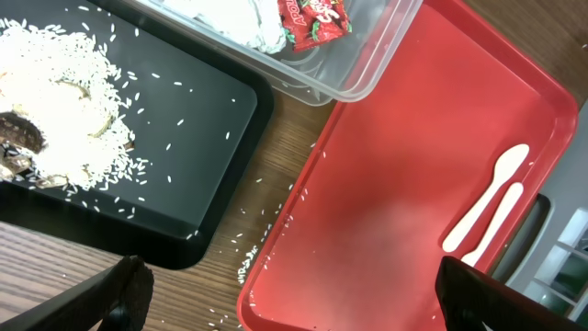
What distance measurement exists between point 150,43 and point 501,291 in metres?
0.276

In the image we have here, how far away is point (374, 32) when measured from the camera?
0.900ft

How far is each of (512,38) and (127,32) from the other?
1.265ft

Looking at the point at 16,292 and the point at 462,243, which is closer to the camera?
the point at 16,292

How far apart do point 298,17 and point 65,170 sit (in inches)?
9.15

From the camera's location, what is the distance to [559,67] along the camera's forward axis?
0.349 m

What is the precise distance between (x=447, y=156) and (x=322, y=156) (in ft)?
0.504

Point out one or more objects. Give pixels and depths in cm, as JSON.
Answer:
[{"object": "wrapper", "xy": [312, 21], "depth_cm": 22.6}]

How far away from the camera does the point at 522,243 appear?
0.386 metres

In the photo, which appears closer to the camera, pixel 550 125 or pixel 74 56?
pixel 74 56

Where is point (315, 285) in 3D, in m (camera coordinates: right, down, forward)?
(0.025, 0.139, 0.349)

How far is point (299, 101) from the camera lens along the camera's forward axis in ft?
0.947

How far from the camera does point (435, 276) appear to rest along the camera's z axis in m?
0.389

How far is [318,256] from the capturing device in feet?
1.113

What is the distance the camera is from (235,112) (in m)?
0.276

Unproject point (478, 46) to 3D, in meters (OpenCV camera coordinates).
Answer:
(0.196, -0.129, 0.316)

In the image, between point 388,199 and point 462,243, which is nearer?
point 388,199

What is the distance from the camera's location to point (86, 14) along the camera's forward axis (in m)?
0.230
